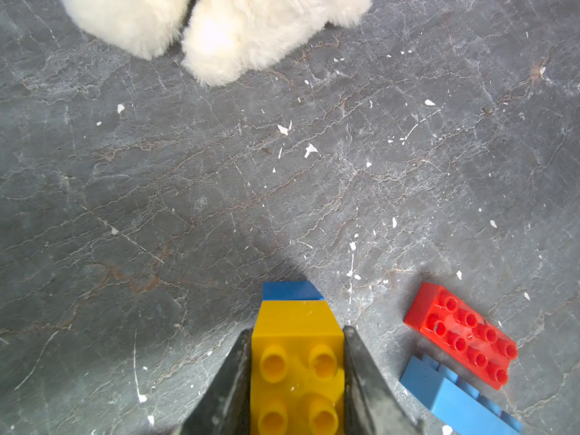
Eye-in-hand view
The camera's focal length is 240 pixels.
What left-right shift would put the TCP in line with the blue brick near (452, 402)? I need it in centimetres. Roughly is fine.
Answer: 9 centimetres to the right
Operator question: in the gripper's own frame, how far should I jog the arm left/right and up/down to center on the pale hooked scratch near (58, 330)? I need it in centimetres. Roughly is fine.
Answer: 14 centimetres to the left, 4 centimetres down
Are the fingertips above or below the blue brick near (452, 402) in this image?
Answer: above
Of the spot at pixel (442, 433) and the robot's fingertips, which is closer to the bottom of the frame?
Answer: the spot at pixel (442, 433)
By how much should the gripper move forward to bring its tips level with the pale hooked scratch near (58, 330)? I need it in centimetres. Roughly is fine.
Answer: 3 centimetres
